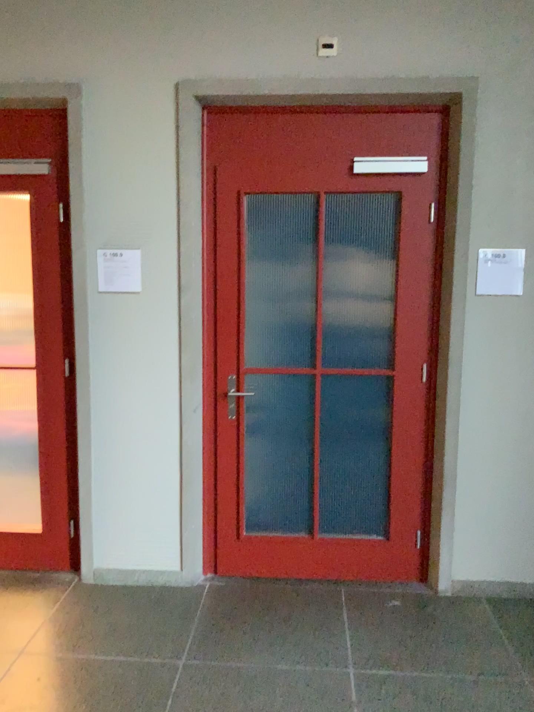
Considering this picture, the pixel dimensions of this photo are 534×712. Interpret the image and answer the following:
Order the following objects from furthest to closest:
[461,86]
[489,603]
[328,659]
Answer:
[489,603] → [461,86] → [328,659]

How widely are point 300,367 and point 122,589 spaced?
144 cm

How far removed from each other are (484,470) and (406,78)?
1.89 metres

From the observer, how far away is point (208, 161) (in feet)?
9.45

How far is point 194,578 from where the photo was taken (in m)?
3.04

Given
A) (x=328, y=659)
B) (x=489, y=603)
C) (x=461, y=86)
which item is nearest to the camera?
(x=328, y=659)

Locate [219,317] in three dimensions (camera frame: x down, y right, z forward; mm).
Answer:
(-155, -230, 2955)

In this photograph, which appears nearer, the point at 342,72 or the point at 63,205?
the point at 342,72

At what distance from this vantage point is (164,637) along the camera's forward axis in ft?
8.55

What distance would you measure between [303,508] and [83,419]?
3.98 feet

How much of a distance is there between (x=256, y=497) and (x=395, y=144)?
6.20ft

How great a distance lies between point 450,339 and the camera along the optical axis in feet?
9.34

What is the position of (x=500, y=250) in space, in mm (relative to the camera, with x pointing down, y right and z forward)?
(-457, 1096, 2766)

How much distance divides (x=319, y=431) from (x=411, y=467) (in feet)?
1.62

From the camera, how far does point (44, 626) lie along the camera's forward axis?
2682 mm

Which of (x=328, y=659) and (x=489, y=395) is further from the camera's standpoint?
(x=489, y=395)

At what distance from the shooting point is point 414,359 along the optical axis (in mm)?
2916

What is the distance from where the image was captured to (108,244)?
9.48 ft

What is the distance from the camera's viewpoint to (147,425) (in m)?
2.98

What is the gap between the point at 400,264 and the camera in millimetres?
2871

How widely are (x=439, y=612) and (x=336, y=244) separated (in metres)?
1.83

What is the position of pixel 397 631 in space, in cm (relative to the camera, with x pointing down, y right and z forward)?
(127, 59, 266)

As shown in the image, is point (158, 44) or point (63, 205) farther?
point (63, 205)
